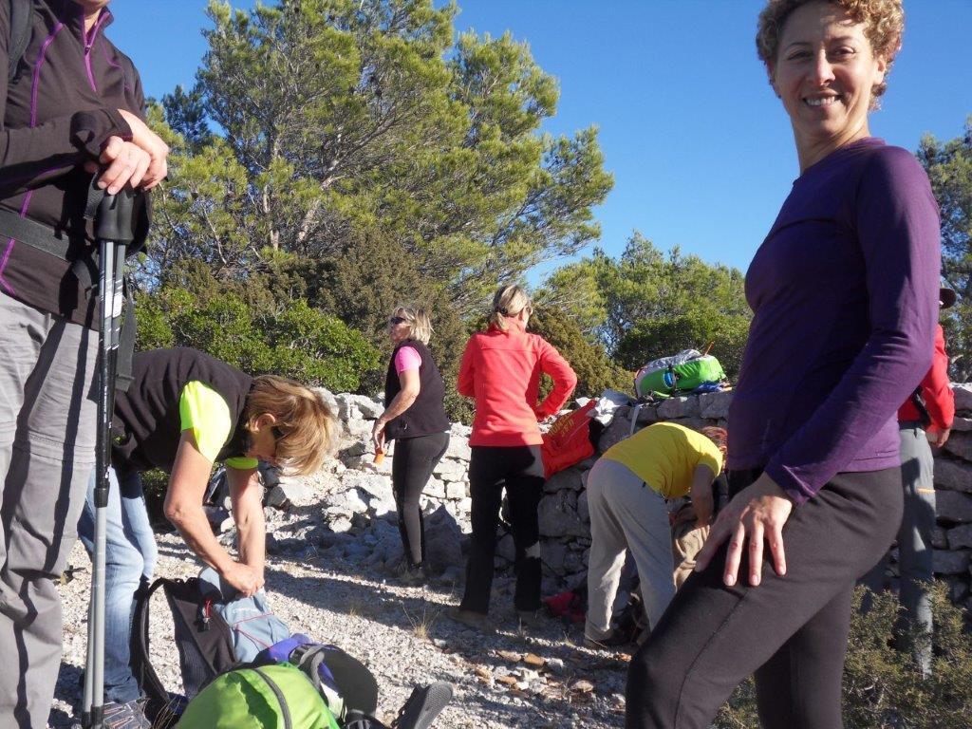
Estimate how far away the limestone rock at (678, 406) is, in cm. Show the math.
Edge pixels: (656, 410), (699, 405)
Physical size ≈ 26.3 cm
Size in pixels = √((699 - 656)² + (410 - 405)²) = 43 px
Focal length ≈ 810 px
Depth = focal length · physical size / size in pixels = 810 · 26.3 / 43 = 495.4 cm
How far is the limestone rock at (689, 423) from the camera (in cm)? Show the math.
Edge pixels: (669, 420), (714, 423)
Physical size ≈ 27.2 cm
Size in pixels = √((714 - 669)² + (423 - 420)²) = 45 px
Depth = focal length · physical size / size in pixels = 810 · 27.2 / 45 = 489.6 cm
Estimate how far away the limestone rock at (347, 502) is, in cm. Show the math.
Edge pixels: (326, 508), (363, 499)
Physical size ≈ 35.1 cm
Size in pixels = √((363 - 326)² + (508 - 499)²) = 38 px
Depth = focal length · physical size / size in pixels = 810 · 35.1 / 38 = 748.2 cm
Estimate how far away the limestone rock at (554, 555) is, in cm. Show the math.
Edge pixels: (554, 539), (554, 575)
Physical size ≈ 24.1 cm
Size in pixels = 575 - 539 = 36 px
Depth = focal length · physical size / size in pixels = 810 · 24.1 / 36 = 542.2 cm
